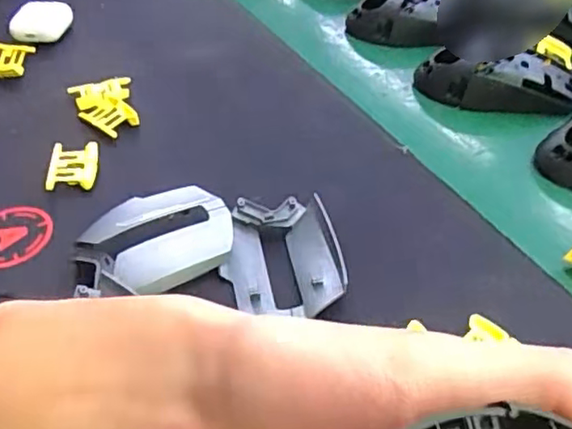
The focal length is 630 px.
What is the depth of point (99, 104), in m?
0.433
